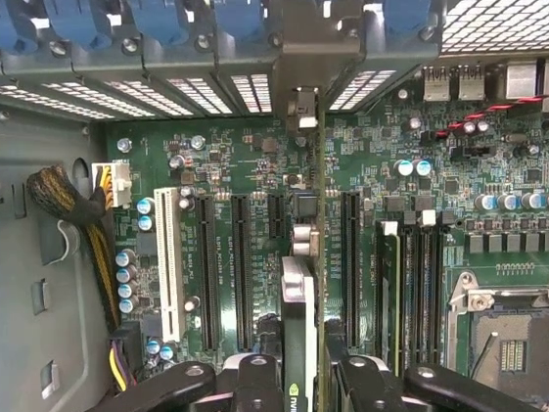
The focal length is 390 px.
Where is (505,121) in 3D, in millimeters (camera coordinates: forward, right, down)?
(212, 128, -47)

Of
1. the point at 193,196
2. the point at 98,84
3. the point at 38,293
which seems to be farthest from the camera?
the point at 193,196

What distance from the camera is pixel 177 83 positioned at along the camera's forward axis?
0.417 ft

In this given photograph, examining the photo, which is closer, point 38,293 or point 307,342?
point 307,342

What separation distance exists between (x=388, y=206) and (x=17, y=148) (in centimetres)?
17.9

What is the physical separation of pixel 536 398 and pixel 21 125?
0.306 metres

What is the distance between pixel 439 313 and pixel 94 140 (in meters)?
0.220

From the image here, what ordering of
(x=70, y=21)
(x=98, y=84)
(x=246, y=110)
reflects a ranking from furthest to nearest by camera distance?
(x=246, y=110)
(x=98, y=84)
(x=70, y=21)

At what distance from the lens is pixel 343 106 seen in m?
0.190

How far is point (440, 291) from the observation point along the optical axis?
0.220 meters

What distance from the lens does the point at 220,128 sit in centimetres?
21.6

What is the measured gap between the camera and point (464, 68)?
19.3 centimetres

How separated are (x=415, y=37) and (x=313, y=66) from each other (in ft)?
0.094

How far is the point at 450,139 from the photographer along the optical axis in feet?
0.699

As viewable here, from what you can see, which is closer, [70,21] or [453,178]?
[70,21]

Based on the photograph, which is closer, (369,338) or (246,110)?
(246,110)

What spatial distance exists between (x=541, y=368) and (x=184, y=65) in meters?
0.256

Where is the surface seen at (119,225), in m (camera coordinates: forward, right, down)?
(0.222, -0.089, 0.011)

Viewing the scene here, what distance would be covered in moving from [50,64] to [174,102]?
0.062 meters

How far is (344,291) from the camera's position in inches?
8.68

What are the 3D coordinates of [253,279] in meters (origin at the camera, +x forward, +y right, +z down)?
(0.224, -0.012, 0.043)

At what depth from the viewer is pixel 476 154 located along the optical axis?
0.678 feet

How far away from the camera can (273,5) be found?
10.1 centimetres
